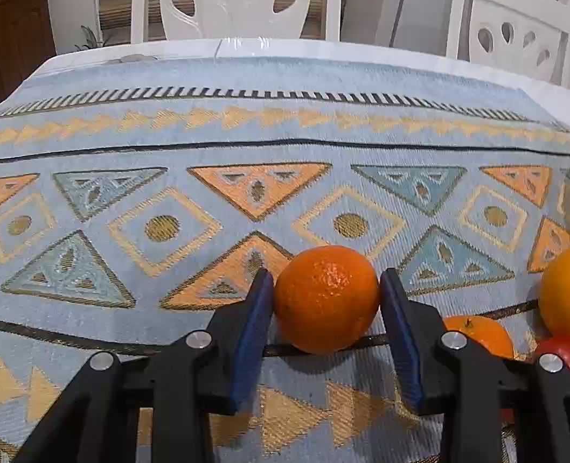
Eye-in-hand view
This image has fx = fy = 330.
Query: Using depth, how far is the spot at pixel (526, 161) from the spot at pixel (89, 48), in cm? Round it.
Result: 194 centimetres
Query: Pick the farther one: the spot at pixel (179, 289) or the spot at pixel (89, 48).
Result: the spot at pixel (89, 48)
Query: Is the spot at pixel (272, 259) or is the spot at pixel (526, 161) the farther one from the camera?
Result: the spot at pixel (526, 161)
